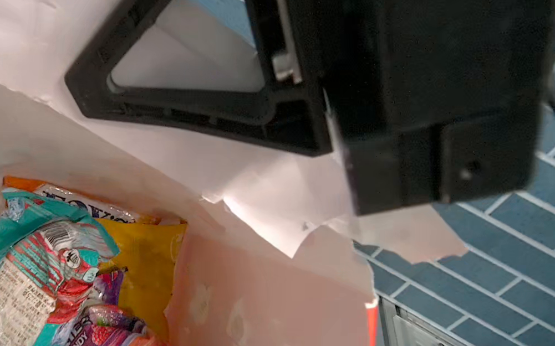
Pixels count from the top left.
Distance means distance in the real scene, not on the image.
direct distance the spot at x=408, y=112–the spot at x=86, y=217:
21.9 centimeters.
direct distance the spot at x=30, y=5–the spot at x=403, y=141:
9.7 centimeters.
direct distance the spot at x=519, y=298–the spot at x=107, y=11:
65.6 centimeters.
